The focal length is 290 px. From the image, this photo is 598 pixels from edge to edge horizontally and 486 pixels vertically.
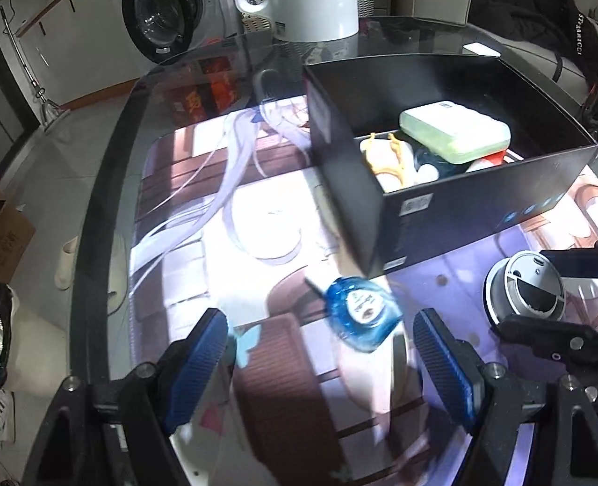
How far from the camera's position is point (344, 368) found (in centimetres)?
13.5

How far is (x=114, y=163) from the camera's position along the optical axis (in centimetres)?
26.0

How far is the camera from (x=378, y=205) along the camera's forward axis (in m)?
0.105

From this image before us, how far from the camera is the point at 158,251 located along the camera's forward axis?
7.30 inches

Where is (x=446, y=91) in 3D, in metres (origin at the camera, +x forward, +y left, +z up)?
(0.189, -0.119, 0.124)

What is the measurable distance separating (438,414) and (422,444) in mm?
18

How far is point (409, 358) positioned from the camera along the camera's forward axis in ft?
0.435

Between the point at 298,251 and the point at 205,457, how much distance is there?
133 mm

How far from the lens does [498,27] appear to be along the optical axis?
22.32 inches

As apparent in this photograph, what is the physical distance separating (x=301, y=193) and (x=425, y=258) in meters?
0.092

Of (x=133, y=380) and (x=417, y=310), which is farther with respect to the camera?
(x=417, y=310)

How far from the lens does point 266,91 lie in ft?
0.929

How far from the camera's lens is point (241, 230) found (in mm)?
186

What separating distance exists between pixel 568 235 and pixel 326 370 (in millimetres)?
208

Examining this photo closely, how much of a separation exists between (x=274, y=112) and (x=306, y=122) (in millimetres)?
38

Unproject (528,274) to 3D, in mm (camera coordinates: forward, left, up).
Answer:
(125, -130, -19)

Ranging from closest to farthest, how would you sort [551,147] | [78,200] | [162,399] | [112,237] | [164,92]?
[162,399] < [551,147] < [112,237] < [164,92] < [78,200]

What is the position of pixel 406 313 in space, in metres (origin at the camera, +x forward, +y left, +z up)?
(0.145, -0.057, -0.039)

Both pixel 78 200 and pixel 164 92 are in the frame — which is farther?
pixel 78 200

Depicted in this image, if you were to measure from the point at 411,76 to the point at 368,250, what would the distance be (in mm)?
140

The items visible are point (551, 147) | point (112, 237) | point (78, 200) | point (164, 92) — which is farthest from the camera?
point (78, 200)

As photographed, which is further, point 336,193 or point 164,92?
point 164,92

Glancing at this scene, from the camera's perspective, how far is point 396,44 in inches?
13.20
